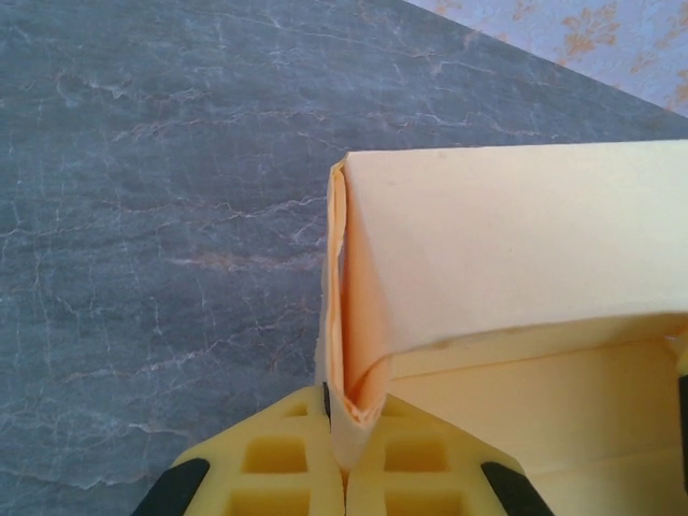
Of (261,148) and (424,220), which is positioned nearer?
(424,220)

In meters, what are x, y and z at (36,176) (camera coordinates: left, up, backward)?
(0.152, 0.041, -0.211)

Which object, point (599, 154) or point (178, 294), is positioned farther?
point (178, 294)

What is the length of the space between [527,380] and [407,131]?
21.8 cm

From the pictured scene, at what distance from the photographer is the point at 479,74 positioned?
1.243 ft

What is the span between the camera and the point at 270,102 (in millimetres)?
283

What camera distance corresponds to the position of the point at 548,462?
0.14 metres

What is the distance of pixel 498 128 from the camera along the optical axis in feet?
1.15

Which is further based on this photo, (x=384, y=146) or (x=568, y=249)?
(x=384, y=146)

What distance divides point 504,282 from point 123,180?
0.707ft

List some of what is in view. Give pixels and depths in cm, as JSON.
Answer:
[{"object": "paper box", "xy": [517, 237], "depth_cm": 7.7}]

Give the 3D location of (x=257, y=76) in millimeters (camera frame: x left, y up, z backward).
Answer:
(56, 126, -290)

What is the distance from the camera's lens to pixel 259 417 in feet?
0.25

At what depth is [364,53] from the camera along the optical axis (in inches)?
13.38

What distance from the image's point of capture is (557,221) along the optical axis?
80 mm

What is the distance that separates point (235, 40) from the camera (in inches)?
11.81

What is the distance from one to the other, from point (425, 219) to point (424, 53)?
13.43 inches

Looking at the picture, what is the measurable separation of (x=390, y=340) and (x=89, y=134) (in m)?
0.23
